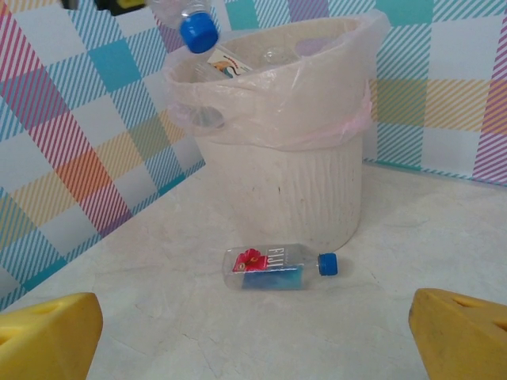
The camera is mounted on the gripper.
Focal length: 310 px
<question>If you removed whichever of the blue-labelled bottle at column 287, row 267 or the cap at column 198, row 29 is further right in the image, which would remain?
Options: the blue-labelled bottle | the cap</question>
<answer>the cap</answer>
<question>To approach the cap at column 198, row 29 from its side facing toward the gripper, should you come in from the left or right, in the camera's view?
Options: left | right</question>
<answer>right</answer>
